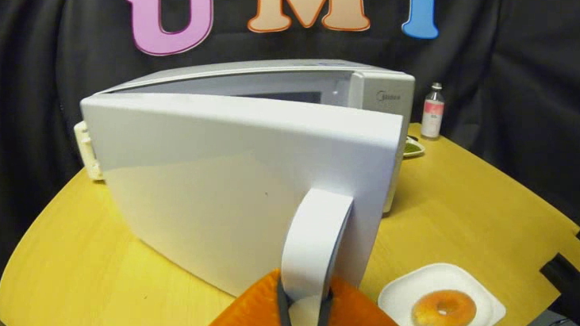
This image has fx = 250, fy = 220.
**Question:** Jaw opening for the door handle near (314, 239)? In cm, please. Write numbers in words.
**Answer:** Two centimetres.

